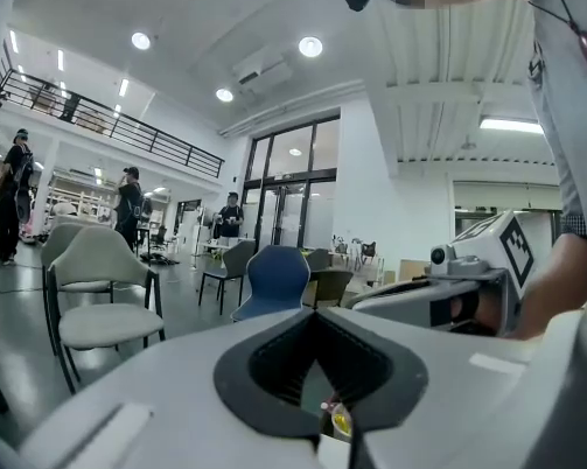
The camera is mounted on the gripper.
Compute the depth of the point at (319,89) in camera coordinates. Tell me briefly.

In camera coordinates, the point at (319,89) has a depth of 370.3 centimeters.

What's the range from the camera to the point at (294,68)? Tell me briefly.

The camera sees the point at (294,68) at a depth of 335.8 centimeters.

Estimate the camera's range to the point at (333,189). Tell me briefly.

The camera is separated from the point at (333,189) by 410.8 centimeters.

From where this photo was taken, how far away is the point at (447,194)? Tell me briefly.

Along the camera's viewing axis, the point at (447,194) is 247.7 centimeters out.

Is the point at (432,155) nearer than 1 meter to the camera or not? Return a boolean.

False

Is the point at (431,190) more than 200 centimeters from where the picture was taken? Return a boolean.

True

